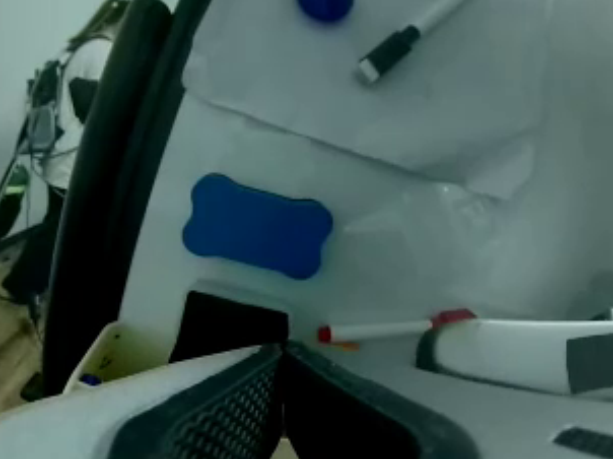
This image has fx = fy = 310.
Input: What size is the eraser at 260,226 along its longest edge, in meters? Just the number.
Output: 0.067
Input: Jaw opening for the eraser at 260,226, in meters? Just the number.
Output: 0.037
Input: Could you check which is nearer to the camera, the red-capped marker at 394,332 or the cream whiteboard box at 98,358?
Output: cream whiteboard box
